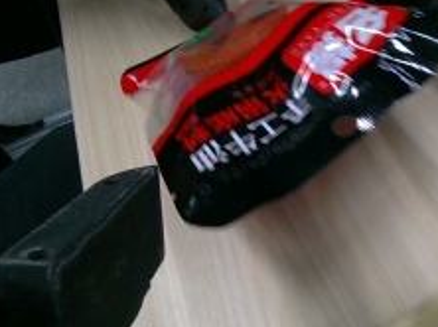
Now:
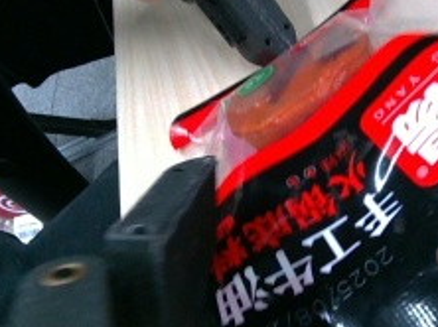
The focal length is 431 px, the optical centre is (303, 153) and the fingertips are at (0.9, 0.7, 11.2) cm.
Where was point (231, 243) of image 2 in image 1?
[197, 129]
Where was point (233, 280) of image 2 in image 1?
[202, 147]
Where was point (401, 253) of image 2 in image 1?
[311, 129]
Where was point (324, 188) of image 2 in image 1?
[259, 97]
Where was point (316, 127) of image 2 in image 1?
[251, 62]
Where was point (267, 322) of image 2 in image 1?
[229, 167]
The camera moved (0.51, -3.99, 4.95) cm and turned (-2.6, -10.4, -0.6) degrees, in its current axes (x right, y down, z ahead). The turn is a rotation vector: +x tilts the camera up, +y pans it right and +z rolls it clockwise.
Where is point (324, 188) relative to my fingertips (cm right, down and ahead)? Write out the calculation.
In image 1: (259, 97)
Lens distortion: small
Corrected for the turn = (259, 97) rotated by (2.6, 10.4, 0.6) degrees = (338, 77)
Disparity in y = 77 - 188 = -111 px
Pixels from centre = 77 - 153 = -76 px
Depth = (focal length * move down - pixels from centre * move ahead) / disparity = (431 * (-3.99) - (-76) * 4.95) / (-111) = (-1719.69 - (-376.2)) / (-111) = -1343.49 / (-111) = 12.1 cm
Right of the camera = (x - centre x) * depth / focal length = (324 - 303) * 12.1 / 431 = 0.6 cm
Down from the camera = (y - centre y) * depth / focal length = (188 - 153) * 12.1 / 431 = 1.0 cm
Offset = (right, down, depth) - fingertips = (0.6, 1.0, 12.1) - (0.9, 0.7, 11.2) = (-0.3, 0.3, 0.9) cm
Would the fingertips close on that exact spot? maybe
